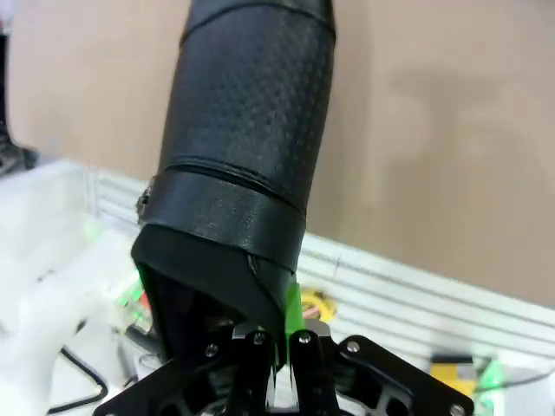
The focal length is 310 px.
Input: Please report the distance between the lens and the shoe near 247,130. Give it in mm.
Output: It's about 111 millimetres away.
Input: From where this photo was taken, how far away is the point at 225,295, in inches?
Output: That's 4 inches.
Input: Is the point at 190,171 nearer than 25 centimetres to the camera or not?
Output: Yes.
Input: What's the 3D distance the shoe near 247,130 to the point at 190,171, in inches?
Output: Straight line: 1 inch.
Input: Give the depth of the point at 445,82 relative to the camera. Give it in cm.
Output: 19 centimetres or so.
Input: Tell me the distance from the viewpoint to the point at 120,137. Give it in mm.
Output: About 311 millimetres.
